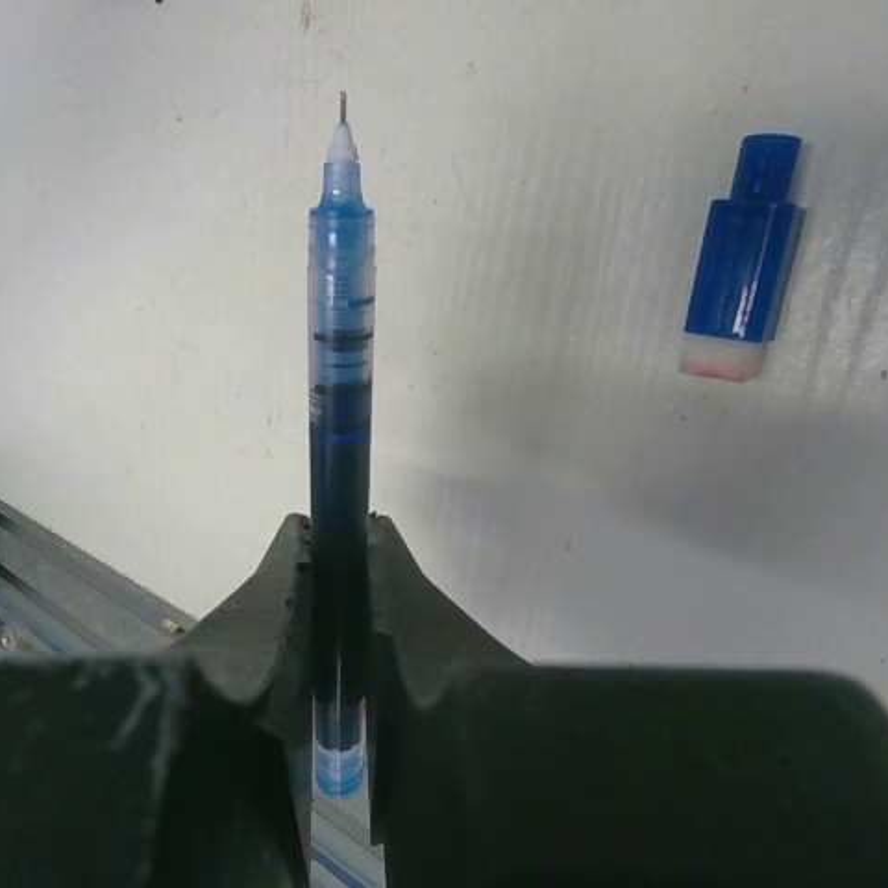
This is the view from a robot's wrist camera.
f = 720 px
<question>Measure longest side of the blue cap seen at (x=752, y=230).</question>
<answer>Looks like 33 mm.</answer>
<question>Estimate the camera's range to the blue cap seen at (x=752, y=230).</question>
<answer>The camera is 117 mm from the blue cap seen at (x=752, y=230).</answer>
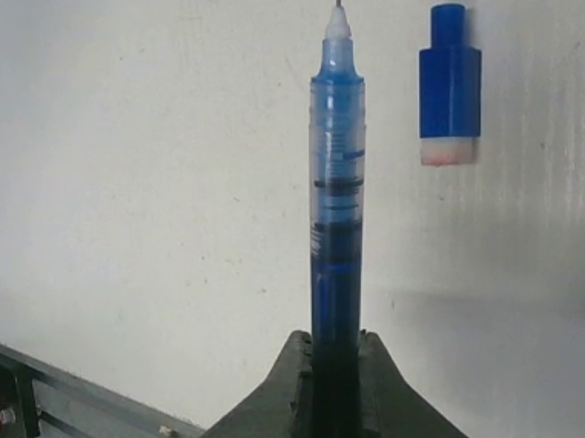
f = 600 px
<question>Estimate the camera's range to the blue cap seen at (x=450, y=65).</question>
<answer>The camera is 151 mm from the blue cap seen at (x=450, y=65).</answer>
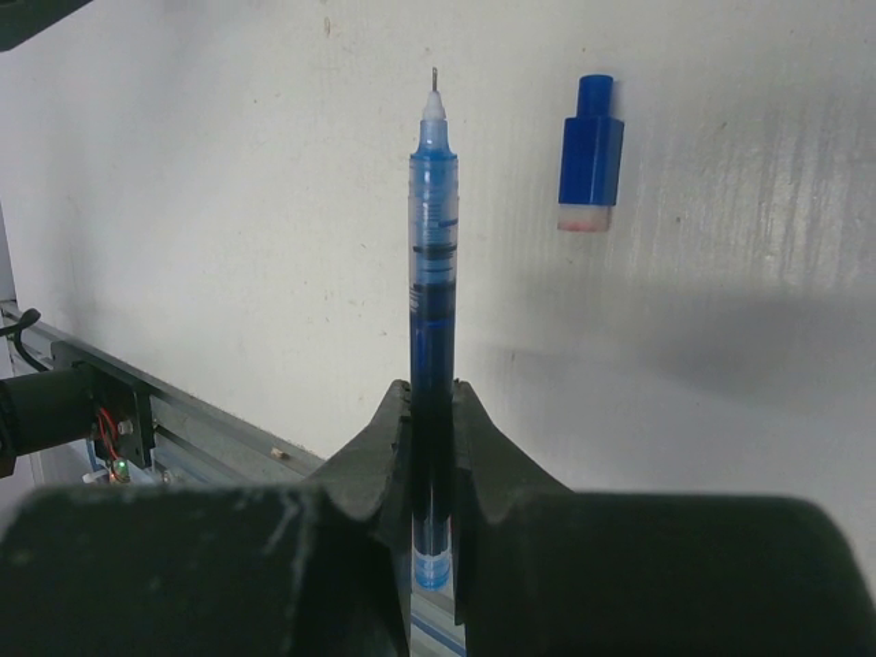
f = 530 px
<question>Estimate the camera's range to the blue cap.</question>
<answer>The camera is 138 mm from the blue cap.</answer>
